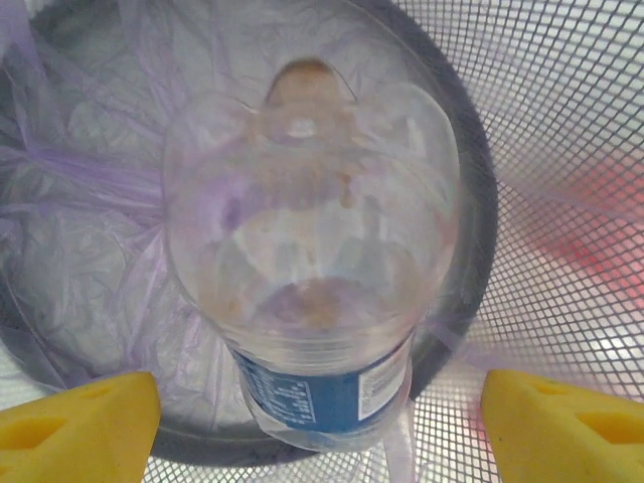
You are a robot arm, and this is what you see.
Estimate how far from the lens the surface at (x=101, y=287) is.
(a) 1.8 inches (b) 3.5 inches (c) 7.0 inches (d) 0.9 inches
c
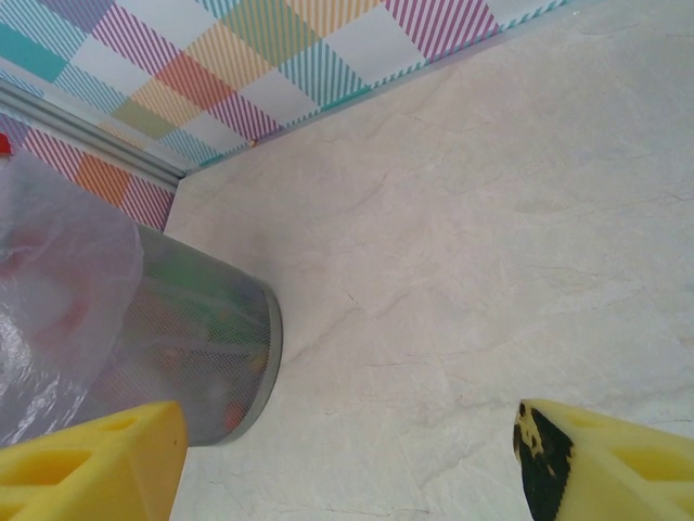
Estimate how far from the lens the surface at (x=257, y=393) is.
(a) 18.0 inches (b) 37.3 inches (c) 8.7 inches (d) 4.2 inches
a
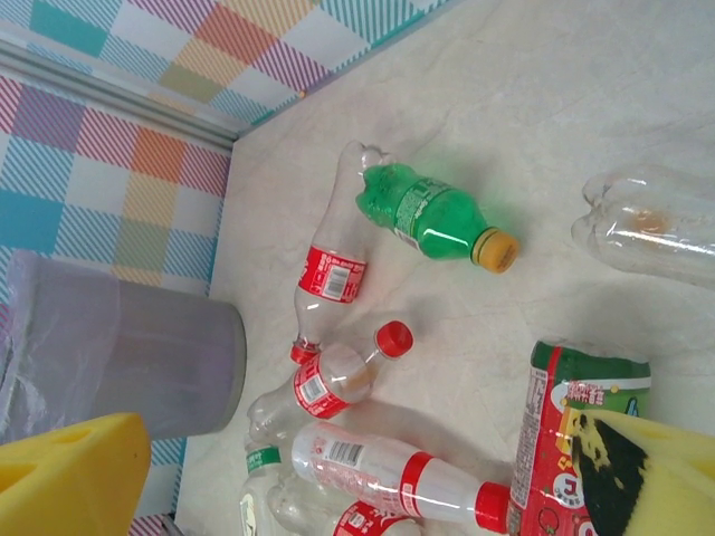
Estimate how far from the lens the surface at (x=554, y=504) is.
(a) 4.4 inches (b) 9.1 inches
b
